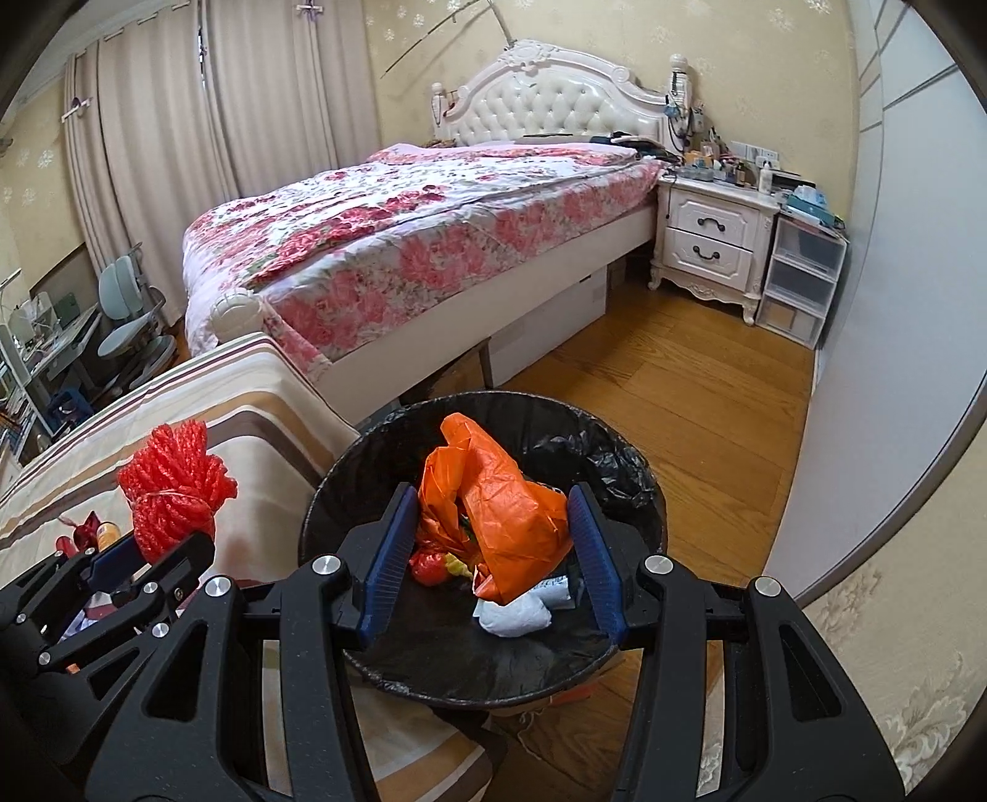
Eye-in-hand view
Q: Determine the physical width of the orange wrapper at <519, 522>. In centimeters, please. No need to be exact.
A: 3
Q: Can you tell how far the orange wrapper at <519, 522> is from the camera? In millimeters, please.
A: 104
